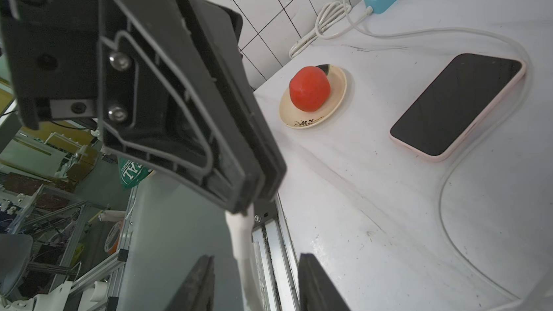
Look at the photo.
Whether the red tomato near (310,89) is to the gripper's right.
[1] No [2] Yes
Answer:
2
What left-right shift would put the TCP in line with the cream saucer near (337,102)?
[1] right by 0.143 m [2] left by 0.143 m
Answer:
1
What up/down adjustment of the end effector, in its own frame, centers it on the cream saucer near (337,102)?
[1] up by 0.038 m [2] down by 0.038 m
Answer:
2
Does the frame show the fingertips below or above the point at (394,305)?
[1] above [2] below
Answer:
1
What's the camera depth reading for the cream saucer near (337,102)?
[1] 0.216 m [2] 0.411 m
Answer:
2
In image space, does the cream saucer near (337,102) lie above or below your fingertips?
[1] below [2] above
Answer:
2
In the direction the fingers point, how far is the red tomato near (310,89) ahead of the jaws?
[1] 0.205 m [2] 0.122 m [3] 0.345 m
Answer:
3
